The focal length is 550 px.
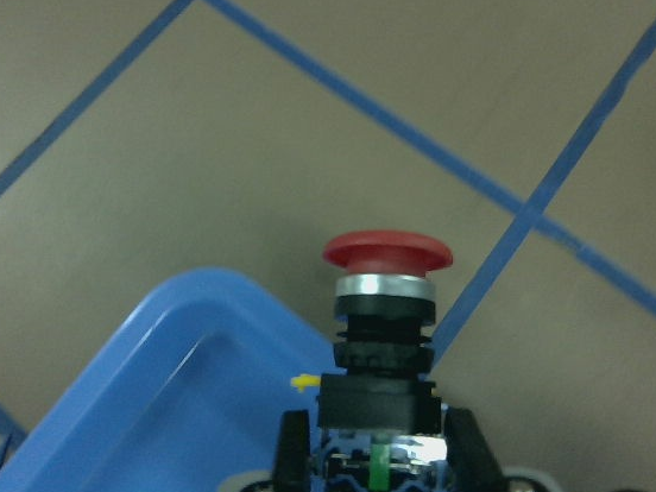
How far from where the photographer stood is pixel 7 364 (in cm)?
29.6

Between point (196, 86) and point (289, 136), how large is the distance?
0.227 ft

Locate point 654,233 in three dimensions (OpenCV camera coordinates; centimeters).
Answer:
(17.4, -0.7, 29.3)

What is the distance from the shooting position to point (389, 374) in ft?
0.472

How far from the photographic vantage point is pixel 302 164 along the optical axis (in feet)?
1.068

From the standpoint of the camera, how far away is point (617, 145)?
1.007 ft

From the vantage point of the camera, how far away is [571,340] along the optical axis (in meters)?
0.279

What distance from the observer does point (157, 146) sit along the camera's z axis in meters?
0.333

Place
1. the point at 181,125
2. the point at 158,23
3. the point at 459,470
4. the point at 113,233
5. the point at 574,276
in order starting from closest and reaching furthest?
the point at 459,470, the point at 574,276, the point at 113,233, the point at 181,125, the point at 158,23

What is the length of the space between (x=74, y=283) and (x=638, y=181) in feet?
1.041

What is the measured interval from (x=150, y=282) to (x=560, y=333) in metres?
0.220

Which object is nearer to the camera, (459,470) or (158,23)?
(459,470)

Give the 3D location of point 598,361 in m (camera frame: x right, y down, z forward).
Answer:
(0.136, 0.058, 0.276)

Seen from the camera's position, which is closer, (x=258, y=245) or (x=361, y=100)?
(x=258, y=245)

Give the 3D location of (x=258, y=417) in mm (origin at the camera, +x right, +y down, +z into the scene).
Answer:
(-34, 85, 272)

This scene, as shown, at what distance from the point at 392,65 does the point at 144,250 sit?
186 millimetres

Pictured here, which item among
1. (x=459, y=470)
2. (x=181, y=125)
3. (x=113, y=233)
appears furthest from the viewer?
(x=181, y=125)

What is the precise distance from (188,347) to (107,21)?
8.99 inches

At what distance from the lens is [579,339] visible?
279 millimetres

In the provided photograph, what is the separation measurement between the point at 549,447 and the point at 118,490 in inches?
8.29

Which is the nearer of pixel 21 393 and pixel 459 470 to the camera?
pixel 459 470

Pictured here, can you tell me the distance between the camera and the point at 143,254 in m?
0.312

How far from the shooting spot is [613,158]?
305 millimetres
